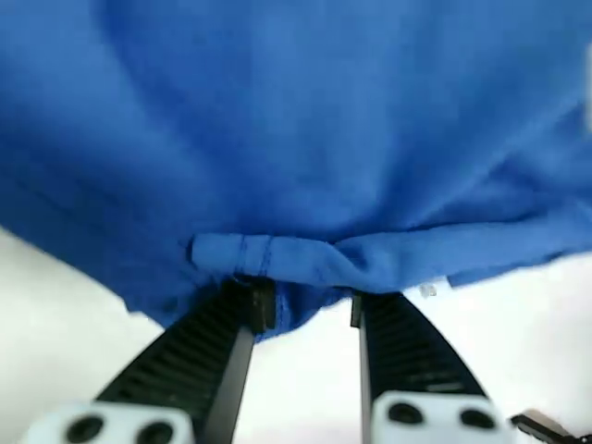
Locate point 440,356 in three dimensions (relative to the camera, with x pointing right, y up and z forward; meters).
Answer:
(0.032, -0.029, 0.092)

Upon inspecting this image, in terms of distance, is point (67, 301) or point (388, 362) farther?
point (67, 301)

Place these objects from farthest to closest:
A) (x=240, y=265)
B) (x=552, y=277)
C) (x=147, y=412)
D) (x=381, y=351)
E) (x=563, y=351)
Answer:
1. (x=563, y=351)
2. (x=552, y=277)
3. (x=240, y=265)
4. (x=381, y=351)
5. (x=147, y=412)

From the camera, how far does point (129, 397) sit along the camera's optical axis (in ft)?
0.262

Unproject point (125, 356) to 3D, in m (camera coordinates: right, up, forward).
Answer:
(-0.059, -0.046, 0.146)

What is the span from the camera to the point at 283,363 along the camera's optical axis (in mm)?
162

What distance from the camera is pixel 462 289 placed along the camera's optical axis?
0.499 feet

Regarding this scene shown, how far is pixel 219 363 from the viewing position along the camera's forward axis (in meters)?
0.091

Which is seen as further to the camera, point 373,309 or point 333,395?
point 333,395

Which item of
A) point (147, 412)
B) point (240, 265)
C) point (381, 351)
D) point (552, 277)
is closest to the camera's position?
point (147, 412)

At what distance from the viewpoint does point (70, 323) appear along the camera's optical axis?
133mm

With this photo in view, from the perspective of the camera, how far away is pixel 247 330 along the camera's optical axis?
0.112 m

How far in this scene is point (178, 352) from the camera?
93 millimetres

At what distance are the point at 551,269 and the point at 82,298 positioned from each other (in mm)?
160

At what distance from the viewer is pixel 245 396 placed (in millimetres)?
171

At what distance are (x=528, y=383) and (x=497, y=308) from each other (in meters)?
0.065

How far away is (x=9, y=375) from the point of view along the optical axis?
0.144 meters

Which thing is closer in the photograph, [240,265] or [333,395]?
[240,265]

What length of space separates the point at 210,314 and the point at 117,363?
0.062 m

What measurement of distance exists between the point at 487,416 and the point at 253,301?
0.064m

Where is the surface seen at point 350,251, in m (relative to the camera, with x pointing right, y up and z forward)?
(0.017, -0.008, 0.125)

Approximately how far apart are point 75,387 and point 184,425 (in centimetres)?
10.4

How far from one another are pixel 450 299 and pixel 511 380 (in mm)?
73
